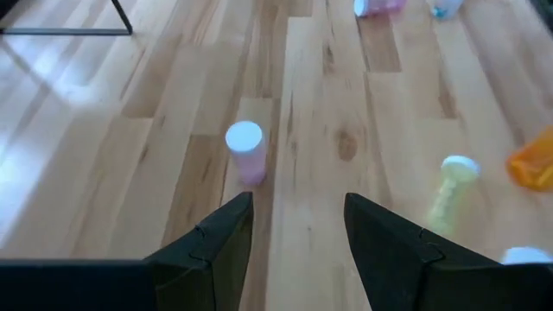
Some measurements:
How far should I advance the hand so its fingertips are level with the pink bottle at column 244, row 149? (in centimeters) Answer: Close to 8.7 cm.
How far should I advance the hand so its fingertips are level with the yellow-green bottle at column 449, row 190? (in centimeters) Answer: Close to 11.5 cm.
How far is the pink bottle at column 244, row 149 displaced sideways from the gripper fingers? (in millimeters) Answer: 34 mm left or so.
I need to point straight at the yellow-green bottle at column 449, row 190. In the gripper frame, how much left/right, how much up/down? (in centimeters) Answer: Go 13.4 cm right and 5.1 cm down.
